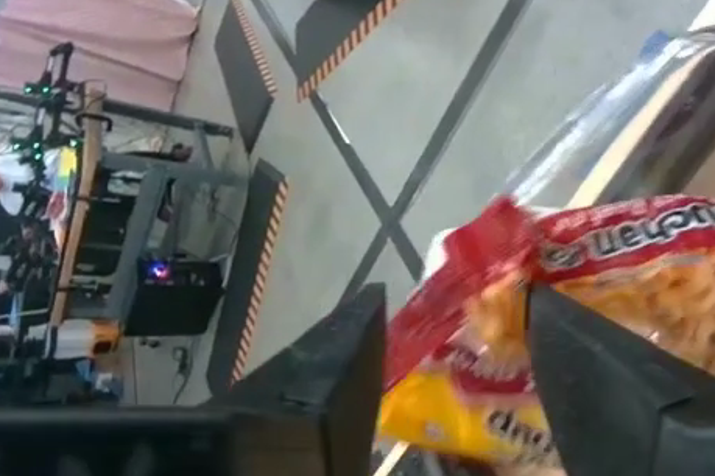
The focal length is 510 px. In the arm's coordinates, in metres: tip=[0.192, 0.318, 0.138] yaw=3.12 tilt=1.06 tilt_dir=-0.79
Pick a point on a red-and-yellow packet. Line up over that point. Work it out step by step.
Red-and-yellow packet: at (656, 290)
Where the gripper would land: (499, 308)
Gap right in the image ≈ 0.020 m
Gap up in the image ≈ 0.005 m
Image right, in the arm's axes = (cos(yaw), sin(yaw)) = (cos(3.12), sin(3.12)) = (-1.000, 0.022)
Image up, in the arm's axes = (-sin(yaw), cos(yaw)) = (-0.022, -1.000)
Move = gap right × image right + gap up × image up = 0.020 × (-1.000, 0.022) + 0.005 × (-0.022, -1.000) = (-0.020, -0.005) m
Target = tip + move = (0.192, 0.318) + (-0.020, -0.005) = (0.172, 0.313) m
Distance to move = √((-0.020)² + (-0.005)²) = 0.021 m
Lined up before the move (within 0.02 m)? 0.021 ≥ 0.02, so no
